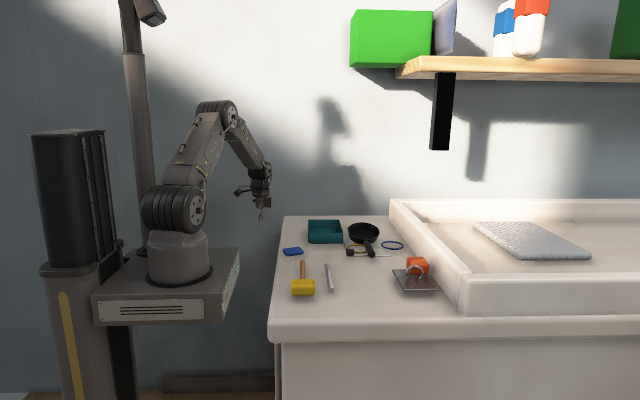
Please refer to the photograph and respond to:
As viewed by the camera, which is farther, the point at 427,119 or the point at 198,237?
the point at 427,119

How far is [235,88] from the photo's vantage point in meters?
1.54

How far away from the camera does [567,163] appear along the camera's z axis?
66.20 inches

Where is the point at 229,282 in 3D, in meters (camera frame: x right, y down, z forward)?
(-0.231, 0.211, 0.966)

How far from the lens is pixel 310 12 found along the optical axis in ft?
4.86

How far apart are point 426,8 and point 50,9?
1448 millimetres

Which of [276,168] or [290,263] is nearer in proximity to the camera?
[290,263]

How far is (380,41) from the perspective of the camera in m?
1.36

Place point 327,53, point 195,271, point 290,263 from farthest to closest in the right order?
point 327,53 > point 290,263 > point 195,271

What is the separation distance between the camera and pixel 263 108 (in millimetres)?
1560

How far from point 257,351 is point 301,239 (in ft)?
2.69

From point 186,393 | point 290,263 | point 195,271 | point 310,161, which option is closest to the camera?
point 195,271

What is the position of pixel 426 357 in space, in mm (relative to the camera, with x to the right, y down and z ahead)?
(249, 369, 884)

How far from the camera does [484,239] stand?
135.1cm

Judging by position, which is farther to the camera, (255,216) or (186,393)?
(186,393)

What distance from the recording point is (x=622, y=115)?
1.64 meters

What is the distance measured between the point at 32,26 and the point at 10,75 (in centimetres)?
21.3

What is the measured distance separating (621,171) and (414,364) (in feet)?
4.89

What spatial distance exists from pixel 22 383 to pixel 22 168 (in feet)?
3.48

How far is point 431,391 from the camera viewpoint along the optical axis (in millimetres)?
908

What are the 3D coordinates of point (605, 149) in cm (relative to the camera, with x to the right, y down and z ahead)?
(126.6, -22.4, 167.4)

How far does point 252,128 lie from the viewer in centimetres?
157.8

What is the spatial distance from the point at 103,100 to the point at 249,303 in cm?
106.9
